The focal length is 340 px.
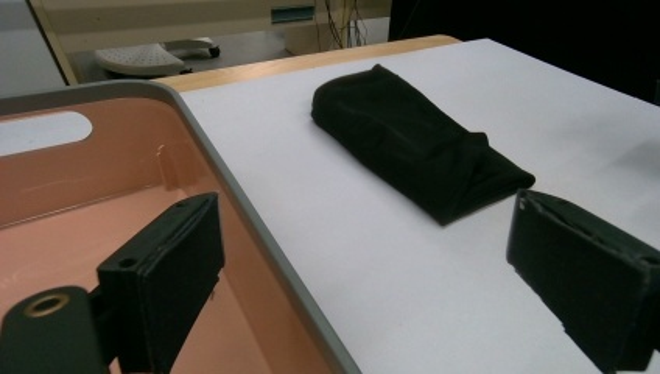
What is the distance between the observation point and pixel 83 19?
1116 millimetres

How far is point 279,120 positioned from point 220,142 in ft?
0.24

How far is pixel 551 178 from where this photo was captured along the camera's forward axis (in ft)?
1.09

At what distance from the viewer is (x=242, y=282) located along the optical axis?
0.19 m

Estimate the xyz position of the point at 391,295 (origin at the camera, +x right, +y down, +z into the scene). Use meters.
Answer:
(0.040, 0.071, 0.222)

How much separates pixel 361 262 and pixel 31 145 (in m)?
0.32

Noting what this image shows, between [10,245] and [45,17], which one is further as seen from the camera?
[45,17]

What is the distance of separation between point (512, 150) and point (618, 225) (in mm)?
117

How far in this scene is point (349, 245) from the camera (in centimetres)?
25.1

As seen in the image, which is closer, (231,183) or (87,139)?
(231,183)

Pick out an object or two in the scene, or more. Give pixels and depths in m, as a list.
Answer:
- cloth (417, 153): 0.303 m
- bin (234, 203): 0.159 m

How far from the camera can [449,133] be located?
33.5 cm

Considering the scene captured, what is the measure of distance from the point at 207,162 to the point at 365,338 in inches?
5.33

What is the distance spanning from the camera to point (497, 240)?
0.870 feet

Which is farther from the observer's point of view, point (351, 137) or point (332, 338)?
point (351, 137)

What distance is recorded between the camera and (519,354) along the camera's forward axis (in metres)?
0.20

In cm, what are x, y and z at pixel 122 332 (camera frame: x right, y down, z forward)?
(-3.8, 2.7, 6.1)

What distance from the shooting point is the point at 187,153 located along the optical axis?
0.754 ft
